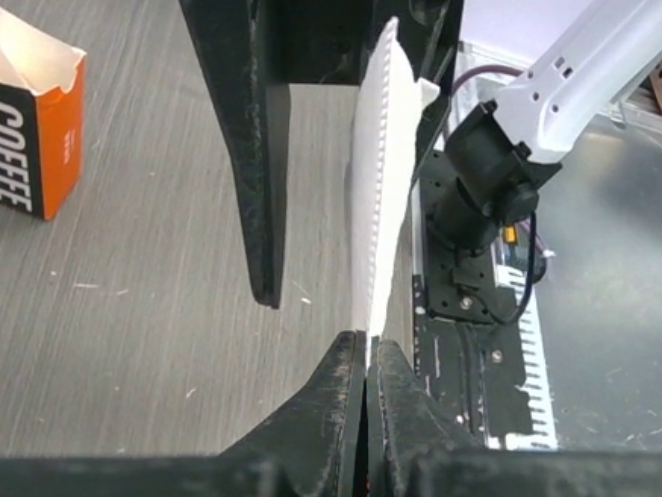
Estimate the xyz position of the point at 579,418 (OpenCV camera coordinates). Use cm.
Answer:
(22.1, 15.2, 56.4)

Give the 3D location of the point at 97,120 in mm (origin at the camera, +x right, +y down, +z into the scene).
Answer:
(-204, -112, 592)

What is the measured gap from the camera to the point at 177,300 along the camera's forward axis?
517mm

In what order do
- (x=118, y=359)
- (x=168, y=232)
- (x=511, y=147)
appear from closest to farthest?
(x=118, y=359) → (x=511, y=147) → (x=168, y=232)

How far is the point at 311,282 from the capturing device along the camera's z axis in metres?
0.564

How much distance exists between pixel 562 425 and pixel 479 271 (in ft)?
0.513

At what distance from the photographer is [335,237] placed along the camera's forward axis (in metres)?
0.600

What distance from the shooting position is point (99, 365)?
0.471m

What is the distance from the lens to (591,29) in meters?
0.456

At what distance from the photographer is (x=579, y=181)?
75.2 cm

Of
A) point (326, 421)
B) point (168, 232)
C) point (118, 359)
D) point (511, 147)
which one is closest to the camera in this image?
point (326, 421)

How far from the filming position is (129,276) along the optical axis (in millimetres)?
517

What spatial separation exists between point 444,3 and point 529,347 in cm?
49.4

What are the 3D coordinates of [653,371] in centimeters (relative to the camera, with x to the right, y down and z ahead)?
(31.8, 12.2, 62.1)

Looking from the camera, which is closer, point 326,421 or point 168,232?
point 326,421

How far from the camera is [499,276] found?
625 mm

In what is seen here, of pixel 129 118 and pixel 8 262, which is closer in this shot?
pixel 8 262

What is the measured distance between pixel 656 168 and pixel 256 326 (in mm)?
580

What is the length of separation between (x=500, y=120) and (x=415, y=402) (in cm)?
45.2

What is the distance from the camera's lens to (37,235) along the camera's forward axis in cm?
51.4

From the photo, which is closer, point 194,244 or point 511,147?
point 511,147

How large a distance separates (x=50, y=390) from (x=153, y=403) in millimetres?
68
